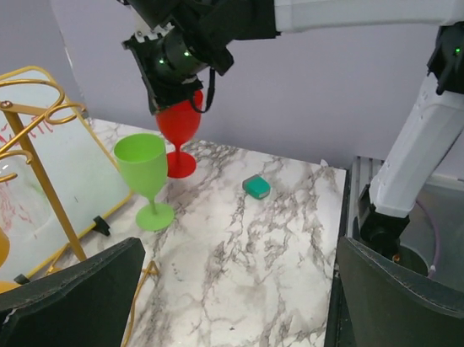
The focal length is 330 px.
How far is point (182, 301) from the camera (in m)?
0.53
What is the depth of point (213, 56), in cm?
36.9
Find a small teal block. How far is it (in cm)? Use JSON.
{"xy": [256, 187], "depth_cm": 70.9}
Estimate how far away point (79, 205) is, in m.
0.59
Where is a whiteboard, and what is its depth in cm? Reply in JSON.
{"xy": [89, 187], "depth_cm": 60.3}
